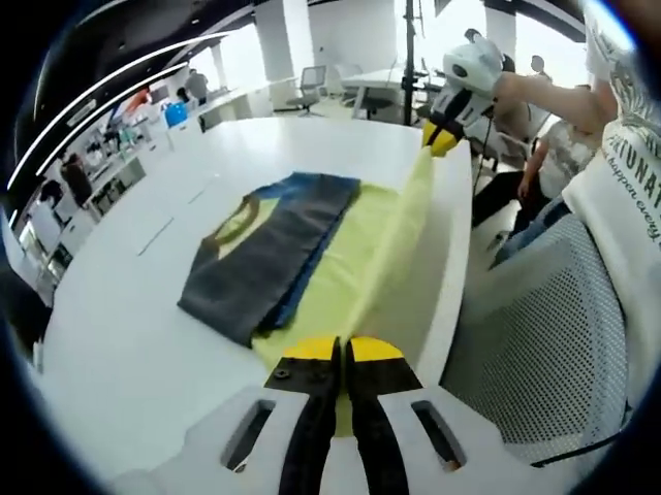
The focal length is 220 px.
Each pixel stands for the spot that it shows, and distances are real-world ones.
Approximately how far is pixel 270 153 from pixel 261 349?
0.507 meters

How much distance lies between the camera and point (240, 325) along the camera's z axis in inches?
9.06

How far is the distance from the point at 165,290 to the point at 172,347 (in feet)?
0.338

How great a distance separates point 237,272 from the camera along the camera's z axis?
0.291m

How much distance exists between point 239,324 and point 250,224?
18.1cm

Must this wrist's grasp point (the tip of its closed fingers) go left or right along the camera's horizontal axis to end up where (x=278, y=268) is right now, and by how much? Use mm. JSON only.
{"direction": "left", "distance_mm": 82}

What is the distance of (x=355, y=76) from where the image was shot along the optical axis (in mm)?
1887

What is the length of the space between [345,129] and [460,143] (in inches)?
13.82

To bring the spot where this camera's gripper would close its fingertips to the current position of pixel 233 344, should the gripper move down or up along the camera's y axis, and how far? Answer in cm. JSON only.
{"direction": "down", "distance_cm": 7.1}

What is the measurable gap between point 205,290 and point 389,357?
287 millimetres

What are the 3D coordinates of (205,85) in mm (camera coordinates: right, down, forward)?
(-2537, -3003, 2684)

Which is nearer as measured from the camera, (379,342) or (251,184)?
(379,342)

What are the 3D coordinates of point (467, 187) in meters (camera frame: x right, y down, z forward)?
(0.258, -0.118, 0.384)

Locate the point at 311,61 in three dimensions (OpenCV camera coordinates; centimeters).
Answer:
(-56.4, -356.7, 312.1)

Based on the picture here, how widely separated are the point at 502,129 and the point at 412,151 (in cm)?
127.5

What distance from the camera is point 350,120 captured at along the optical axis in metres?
0.678

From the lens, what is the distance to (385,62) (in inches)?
119.85

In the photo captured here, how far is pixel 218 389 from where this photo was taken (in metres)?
0.189

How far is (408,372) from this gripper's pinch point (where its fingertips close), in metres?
0.059

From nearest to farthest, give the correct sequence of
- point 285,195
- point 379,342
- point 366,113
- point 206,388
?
point 379,342 < point 206,388 < point 285,195 < point 366,113

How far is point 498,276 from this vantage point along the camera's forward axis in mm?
206

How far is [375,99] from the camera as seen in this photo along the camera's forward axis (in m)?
2.121

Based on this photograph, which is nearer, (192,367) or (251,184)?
(192,367)

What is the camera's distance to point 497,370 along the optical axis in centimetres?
14.3

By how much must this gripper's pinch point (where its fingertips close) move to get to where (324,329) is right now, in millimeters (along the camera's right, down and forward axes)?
(-15, 44, 109)

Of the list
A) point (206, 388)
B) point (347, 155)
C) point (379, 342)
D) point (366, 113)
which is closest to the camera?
point (379, 342)

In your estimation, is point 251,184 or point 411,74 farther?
point 411,74
